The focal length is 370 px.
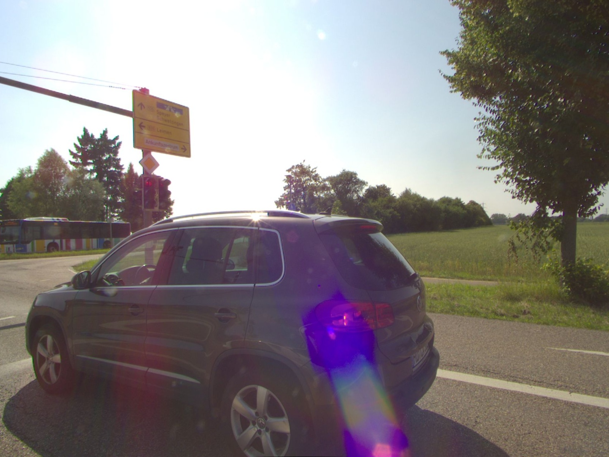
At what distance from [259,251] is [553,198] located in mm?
8075

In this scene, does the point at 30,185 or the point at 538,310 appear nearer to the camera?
the point at 538,310

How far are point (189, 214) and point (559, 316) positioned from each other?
7325 millimetres

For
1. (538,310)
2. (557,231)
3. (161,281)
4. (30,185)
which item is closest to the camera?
(161,281)

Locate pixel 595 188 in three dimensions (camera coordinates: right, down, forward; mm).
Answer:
(6451, -844, 8435)

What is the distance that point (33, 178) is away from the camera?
4320 cm

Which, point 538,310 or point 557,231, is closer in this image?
point 538,310

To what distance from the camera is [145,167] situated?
45.4 ft

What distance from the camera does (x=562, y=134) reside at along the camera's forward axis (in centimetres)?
715

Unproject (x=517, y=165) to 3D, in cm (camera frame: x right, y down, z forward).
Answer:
(474, -135, 846)

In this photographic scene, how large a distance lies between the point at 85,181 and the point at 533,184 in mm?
50781

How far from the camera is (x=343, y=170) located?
2020 inches

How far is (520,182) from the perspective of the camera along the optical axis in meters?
8.56

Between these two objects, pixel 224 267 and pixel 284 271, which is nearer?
pixel 284 271

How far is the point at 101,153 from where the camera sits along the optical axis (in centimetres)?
6110

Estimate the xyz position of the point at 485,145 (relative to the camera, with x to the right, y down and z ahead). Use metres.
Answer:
(4.29, -1.89, 9.03)

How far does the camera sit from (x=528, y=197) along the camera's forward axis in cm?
886

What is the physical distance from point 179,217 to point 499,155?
8306mm

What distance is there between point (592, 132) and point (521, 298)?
3.53 m

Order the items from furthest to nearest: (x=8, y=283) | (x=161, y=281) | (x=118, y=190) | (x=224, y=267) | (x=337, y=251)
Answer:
(x=118, y=190) > (x=8, y=283) > (x=161, y=281) > (x=224, y=267) > (x=337, y=251)

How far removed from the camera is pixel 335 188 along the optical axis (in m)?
47.5

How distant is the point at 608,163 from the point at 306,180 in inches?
2548

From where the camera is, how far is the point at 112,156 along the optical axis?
63.7 m
